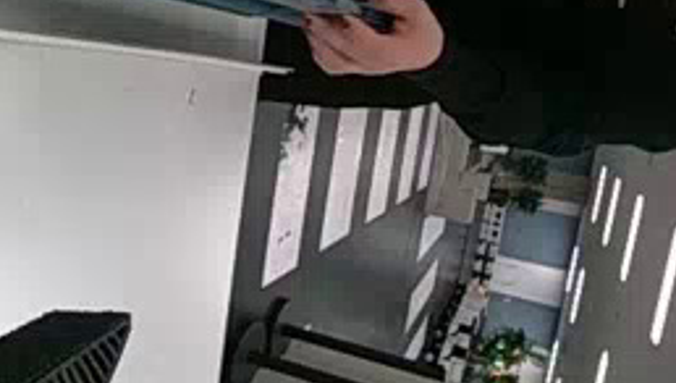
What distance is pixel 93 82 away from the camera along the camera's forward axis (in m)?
0.45

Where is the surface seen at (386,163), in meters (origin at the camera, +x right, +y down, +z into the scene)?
(0.390, -0.225, 4.559)

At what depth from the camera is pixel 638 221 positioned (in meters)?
8.01

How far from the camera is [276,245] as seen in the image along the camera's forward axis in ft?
9.24

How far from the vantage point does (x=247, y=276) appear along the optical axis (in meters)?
2.58

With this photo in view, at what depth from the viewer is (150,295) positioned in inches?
23.17

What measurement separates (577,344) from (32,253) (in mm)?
11904

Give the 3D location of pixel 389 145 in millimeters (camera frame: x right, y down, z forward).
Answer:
(406, -368, 4503)

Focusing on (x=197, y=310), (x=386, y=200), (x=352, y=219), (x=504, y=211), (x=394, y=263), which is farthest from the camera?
(x=504, y=211)

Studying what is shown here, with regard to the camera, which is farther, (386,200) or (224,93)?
(386,200)

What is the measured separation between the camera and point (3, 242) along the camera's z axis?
0.41m

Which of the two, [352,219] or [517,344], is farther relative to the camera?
[517,344]

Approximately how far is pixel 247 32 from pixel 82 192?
291 millimetres

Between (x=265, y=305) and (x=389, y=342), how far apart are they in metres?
3.69

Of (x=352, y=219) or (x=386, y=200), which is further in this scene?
(x=386, y=200)

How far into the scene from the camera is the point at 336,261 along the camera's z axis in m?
3.82

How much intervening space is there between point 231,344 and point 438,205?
4669 mm

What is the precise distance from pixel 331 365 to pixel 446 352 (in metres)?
6.89

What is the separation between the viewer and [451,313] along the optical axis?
11.46m

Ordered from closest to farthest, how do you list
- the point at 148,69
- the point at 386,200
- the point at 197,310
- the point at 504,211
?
the point at 148,69
the point at 197,310
the point at 386,200
the point at 504,211

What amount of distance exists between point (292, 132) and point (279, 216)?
1.347 feet

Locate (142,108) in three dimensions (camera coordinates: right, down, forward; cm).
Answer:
(-17.8, -7.6, 51.5)

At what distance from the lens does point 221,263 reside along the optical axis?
71.1 centimetres
